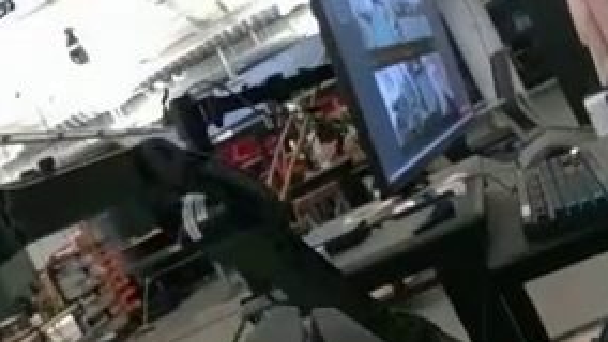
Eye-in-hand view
[request] Could you work out the distance between pixel <540, 227> and pixel <311, 84>, in m? Number only.
[reply] 0.52
[request] Tell me how far into the scene pixel <439, 178> sits, measured from the camera. In m, please. Number only.
[reply] 1.48
[request] From this vantage point, how far off is pixel <534, 197>, in m? Number only.
[reply] 1.22
[request] For the log: distance between pixel <439, 178> and pixel <213, 58>, in m? Number only.
[reply] 3.74
[request] Give the depth of pixel <311, 84> relative to the camera. In m, please. Number only.
[reply] 1.38
